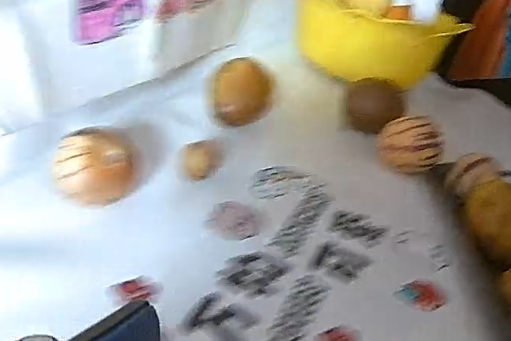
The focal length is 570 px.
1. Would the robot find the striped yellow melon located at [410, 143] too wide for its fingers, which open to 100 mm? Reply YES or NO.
NO.
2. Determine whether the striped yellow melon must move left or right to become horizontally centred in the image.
Left.
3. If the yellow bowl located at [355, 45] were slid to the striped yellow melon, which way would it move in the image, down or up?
Down.
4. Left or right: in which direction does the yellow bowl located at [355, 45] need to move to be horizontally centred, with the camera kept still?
Left.
